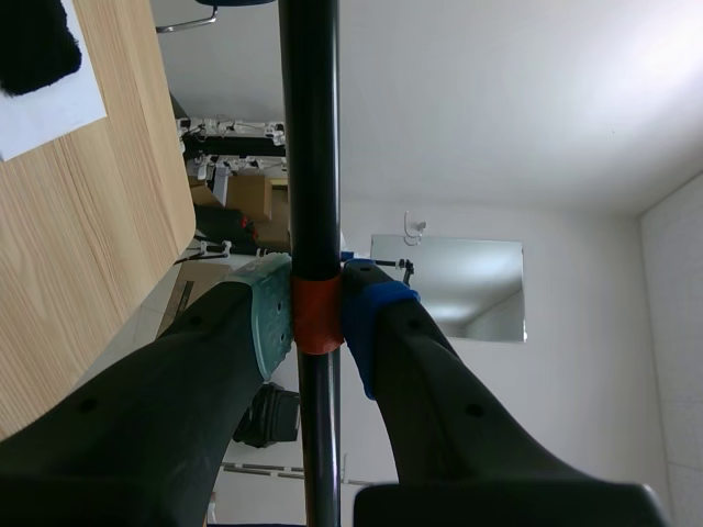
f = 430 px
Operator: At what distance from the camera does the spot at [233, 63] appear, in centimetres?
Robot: The depth is 168.4 centimetres.
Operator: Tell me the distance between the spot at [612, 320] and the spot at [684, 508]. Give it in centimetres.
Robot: Straight line: 99.2 centimetres.
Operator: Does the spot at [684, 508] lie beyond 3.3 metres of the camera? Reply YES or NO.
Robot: NO
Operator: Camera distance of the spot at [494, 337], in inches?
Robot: 102.9 inches.
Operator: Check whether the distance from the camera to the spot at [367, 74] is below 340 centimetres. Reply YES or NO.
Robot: YES
